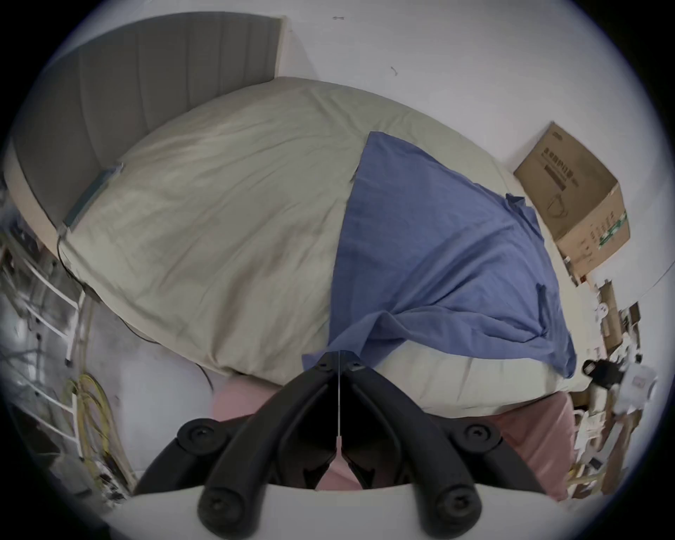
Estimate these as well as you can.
Point (190,305) or point (405,308), which one's closer?
Point (190,305)

What's the camera depth reading for point (183,136)?
26.5 cm

Measure how far point (220,213) and point (245,189) are from each other.
4.9 cm

What's the depth of point (245,189) in this frame?
22.4 cm

Compare the depth of point (275,355) and point (351,290); which is closer to the camera?
Point (275,355)

